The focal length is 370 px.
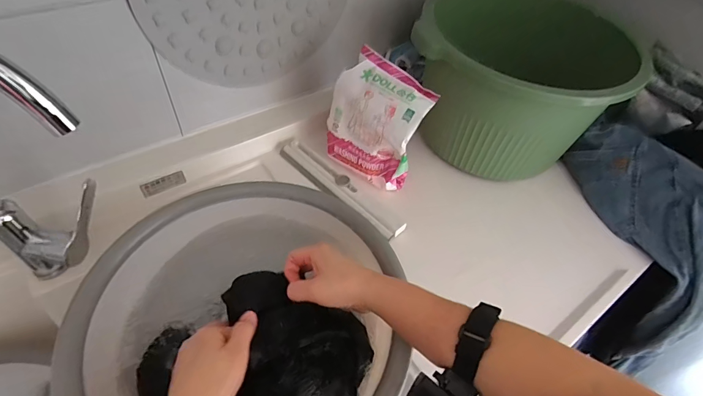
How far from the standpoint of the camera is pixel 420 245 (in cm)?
82.0

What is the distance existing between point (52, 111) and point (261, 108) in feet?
1.439

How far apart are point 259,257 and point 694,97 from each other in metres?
0.818

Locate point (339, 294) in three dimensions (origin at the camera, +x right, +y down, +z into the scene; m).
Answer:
(-0.013, 0.103, 0.401)

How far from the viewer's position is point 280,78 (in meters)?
0.711

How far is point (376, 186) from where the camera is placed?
0.686 m

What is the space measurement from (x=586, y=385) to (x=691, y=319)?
528 mm

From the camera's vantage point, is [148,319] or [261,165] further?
[261,165]

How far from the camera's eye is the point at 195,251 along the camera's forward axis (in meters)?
0.532

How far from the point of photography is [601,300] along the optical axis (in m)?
0.649

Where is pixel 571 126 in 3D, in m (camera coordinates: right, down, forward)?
(0.374, -0.122, 0.637)

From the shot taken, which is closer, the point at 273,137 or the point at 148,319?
the point at 148,319

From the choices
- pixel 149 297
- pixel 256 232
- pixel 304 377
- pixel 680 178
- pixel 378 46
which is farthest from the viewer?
pixel 378 46

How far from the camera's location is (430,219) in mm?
801

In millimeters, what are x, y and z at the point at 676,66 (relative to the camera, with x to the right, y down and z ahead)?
(588, -238, 677)

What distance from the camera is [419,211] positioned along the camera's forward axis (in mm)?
807

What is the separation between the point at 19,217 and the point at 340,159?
465 mm

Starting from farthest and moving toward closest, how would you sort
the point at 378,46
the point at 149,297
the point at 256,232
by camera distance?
the point at 378,46, the point at 256,232, the point at 149,297

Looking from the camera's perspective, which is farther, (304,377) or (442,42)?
(442,42)

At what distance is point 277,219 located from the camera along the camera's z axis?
55.5cm

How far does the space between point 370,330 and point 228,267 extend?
0.215 meters

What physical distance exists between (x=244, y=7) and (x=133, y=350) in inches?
19.81

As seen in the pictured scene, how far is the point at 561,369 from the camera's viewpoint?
0.307 metres
